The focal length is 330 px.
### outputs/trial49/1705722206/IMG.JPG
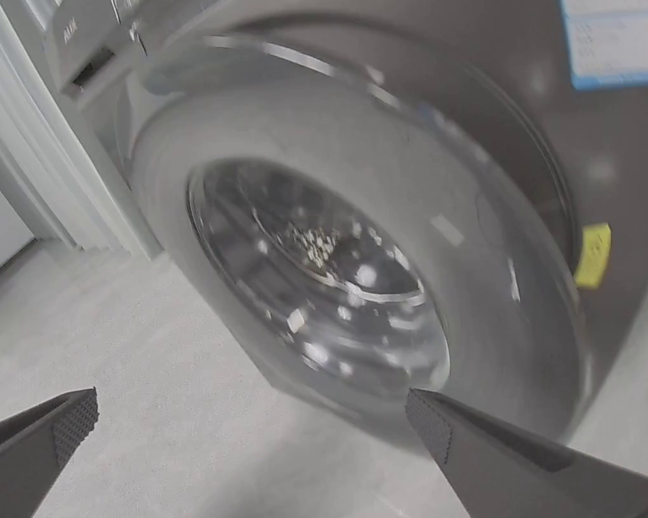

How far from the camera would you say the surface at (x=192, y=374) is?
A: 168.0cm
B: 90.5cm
B
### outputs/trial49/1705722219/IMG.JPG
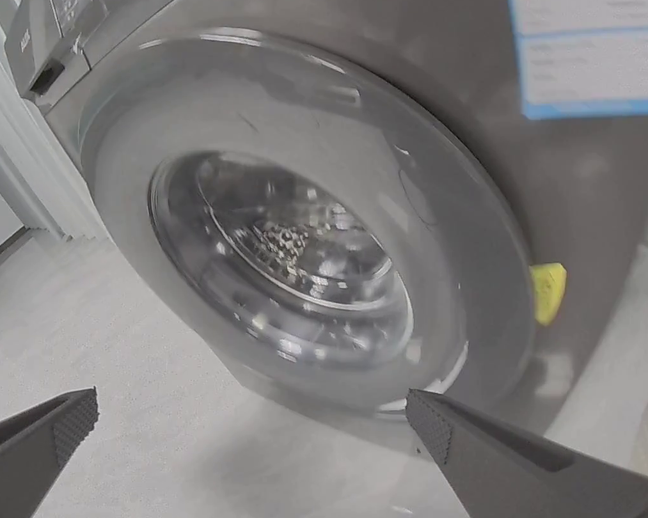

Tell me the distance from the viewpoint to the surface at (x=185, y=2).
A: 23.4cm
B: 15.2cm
B
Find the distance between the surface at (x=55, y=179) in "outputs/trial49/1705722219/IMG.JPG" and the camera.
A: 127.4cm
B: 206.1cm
A
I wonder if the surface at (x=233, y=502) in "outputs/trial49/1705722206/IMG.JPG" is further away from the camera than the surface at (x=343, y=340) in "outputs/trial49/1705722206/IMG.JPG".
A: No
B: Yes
B
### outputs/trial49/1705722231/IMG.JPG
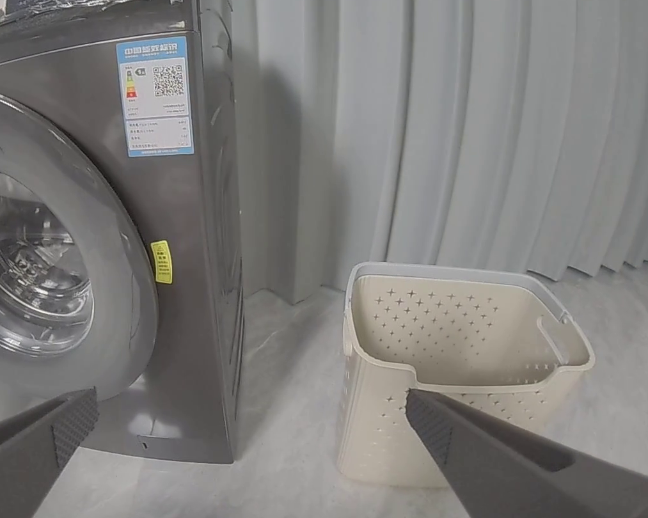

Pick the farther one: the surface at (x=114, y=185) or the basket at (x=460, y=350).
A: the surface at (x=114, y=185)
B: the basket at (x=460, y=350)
B
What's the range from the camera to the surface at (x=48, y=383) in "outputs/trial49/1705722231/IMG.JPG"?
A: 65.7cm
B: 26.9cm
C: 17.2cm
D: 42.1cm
D
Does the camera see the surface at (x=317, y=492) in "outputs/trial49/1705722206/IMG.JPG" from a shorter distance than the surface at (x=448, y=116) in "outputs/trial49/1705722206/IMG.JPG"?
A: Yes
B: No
B
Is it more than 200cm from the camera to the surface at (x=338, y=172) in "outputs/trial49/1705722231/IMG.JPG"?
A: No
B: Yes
A
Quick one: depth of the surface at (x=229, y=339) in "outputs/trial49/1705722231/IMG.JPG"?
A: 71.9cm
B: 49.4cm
B
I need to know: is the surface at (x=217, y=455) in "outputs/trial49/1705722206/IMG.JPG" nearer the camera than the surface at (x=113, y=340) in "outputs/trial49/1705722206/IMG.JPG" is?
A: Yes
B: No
A
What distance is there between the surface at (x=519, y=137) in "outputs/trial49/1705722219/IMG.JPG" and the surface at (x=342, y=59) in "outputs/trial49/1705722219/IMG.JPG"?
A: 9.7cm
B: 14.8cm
A
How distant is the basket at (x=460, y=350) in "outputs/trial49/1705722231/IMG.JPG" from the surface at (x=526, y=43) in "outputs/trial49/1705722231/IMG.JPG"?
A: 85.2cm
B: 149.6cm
A
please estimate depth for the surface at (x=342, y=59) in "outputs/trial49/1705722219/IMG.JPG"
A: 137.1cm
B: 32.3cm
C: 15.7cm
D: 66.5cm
C
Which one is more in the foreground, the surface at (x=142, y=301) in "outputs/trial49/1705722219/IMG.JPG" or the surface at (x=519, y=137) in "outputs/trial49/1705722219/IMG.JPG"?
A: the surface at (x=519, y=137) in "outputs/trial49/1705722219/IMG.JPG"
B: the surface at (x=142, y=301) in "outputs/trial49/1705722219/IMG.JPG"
A
